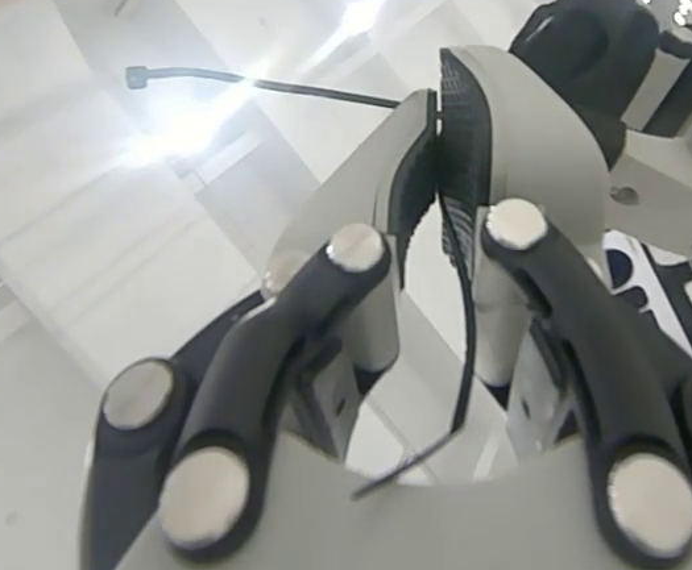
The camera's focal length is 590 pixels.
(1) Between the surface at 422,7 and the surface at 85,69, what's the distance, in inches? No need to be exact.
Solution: 169 inches.
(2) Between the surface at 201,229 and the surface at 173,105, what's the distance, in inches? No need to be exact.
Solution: 54 inches.
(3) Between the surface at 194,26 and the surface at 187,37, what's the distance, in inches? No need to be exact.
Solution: 6 inches.
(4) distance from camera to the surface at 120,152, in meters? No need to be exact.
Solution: 6.11 meters.
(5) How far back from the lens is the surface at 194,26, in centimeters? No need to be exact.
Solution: 617 centimeters.
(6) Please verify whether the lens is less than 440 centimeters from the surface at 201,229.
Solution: No.
